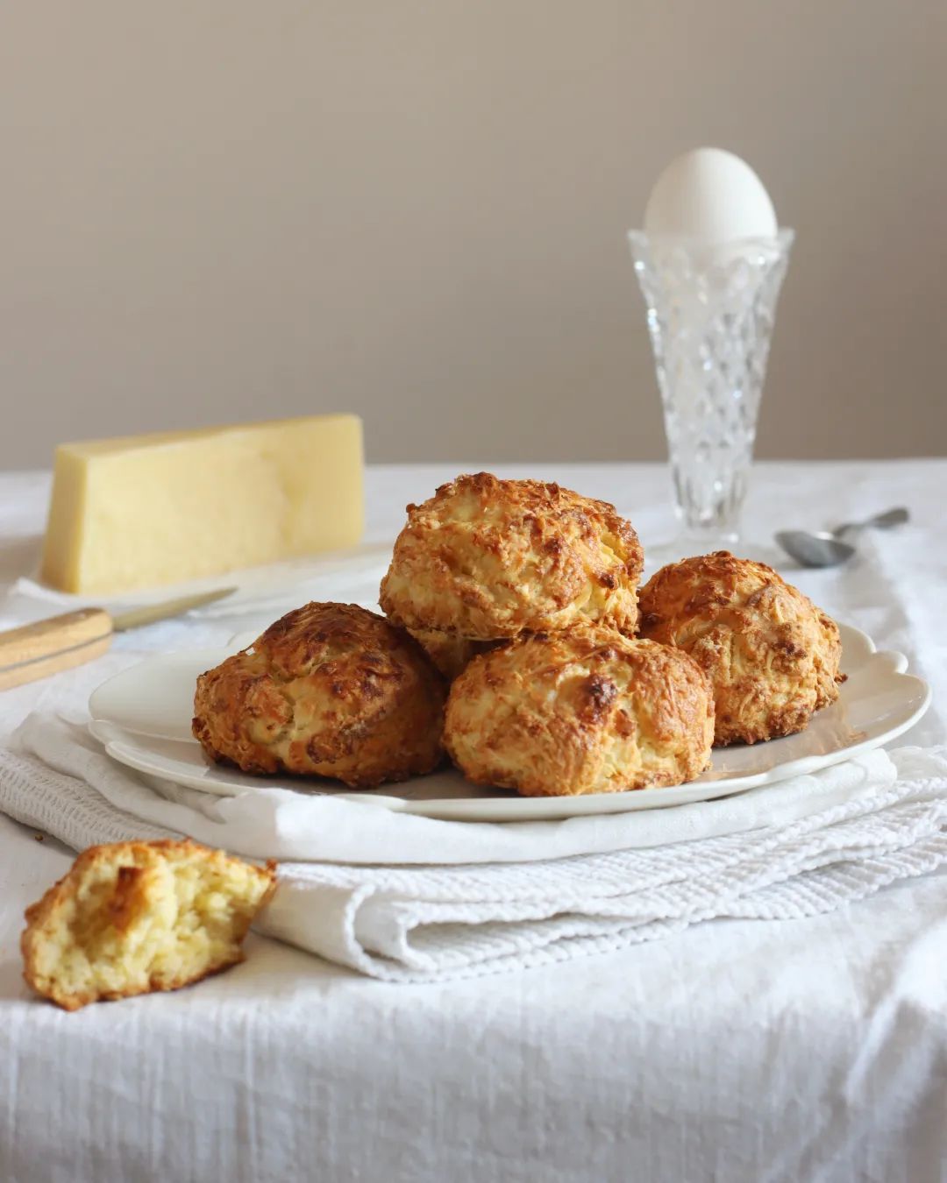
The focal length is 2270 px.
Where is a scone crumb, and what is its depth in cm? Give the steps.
Position in the image: (141, 920)
Opposite edges: (23, 956), (274, 878)
Span in pixels = √((274 - 23)² + (956 - 878)²) = 263 px
Physical span ≈ 6.3 cm
Depth = focal length × physical span / span in pixels = 2270 × 6.3 / 263 = 54.4 cm
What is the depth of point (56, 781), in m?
0.660
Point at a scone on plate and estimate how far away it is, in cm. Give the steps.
Position in the image: (579, 715)
Opposite edges: (446, 717), (712, 712)
Span in pixels = √((712 - 446)² + (717 - 712)²) = 266 px
Physical span ≈ 7.0 cm
Depth = focal length × physical span / span in pixels = 2270 × 7.0 / 266 = 59.7 cm
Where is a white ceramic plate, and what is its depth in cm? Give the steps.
Position in the image: (829, 737)
Opposite edges: (107, 749), (923, 707)
Span in pixels = √((923 - 107)² + (749 - 707)²) = 817 px
Physical span ≈ 23.4 cm
Depth = focal length × physical span / span in pixels = 2270 × 23.4 / 817 = 65.0 cm
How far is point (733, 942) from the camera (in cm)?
56.2
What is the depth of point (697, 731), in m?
0.606
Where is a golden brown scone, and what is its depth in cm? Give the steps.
Position in the image: (511, 562)
Opposite edges: (391, 564), (639, 560)
Span in pixels = √((639 - 391)² + (564 - 560)²) = 248 px
Physical span ≈ 7.0 cm
Depth = focal length × physical span / span in pixels = 2270 × 7.0 / 248 = 64.1 cm
